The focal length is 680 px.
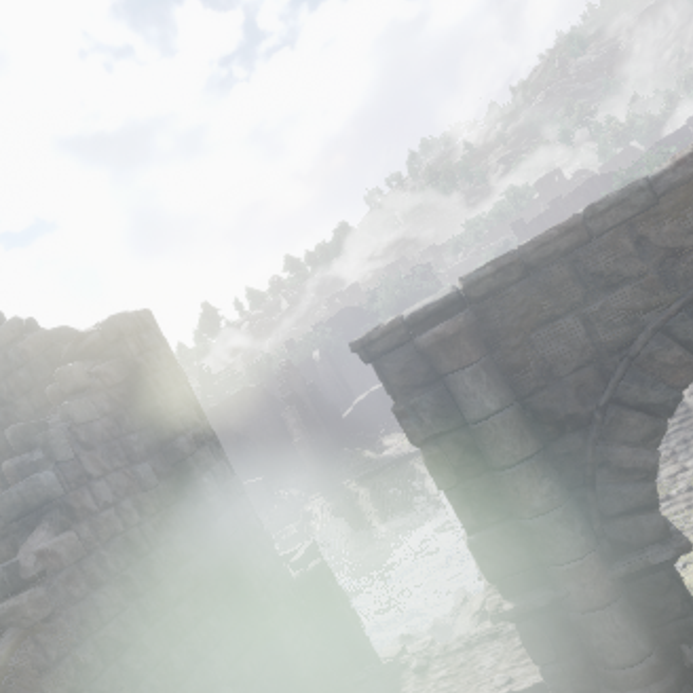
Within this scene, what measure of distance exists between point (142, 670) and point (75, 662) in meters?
1.12

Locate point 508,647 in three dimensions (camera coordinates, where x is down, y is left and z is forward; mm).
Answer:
(4470, -2333, 10000)

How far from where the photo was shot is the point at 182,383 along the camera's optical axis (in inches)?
447

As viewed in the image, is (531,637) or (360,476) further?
(360,476)

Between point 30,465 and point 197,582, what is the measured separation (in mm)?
3036

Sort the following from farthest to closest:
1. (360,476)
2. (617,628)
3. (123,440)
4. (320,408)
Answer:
1. (320,408)
2. (360,476)
3. (123,440)
4. (617,628)

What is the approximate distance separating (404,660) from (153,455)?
17.4ft

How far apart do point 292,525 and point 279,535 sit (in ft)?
4.55

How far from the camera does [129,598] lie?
316 inches

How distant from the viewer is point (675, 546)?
7.99 m

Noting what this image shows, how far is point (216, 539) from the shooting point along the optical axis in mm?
10291

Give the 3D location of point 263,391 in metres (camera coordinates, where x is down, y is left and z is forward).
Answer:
(3.67, 6.61, 51.76)

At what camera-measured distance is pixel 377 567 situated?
2999 cm

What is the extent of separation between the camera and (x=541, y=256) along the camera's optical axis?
826 cm

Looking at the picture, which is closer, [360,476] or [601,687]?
[601,687]

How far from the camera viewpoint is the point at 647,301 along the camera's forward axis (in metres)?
8.16

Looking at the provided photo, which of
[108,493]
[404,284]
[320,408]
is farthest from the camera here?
[404,284]

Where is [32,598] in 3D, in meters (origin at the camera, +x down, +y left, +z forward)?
(2.74, 3.39, 6.60)

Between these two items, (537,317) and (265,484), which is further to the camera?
(265,484)

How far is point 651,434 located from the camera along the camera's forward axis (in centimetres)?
821

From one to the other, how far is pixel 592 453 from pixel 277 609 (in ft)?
17.8

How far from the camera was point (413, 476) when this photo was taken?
37.1 m

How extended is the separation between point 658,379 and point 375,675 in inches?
248
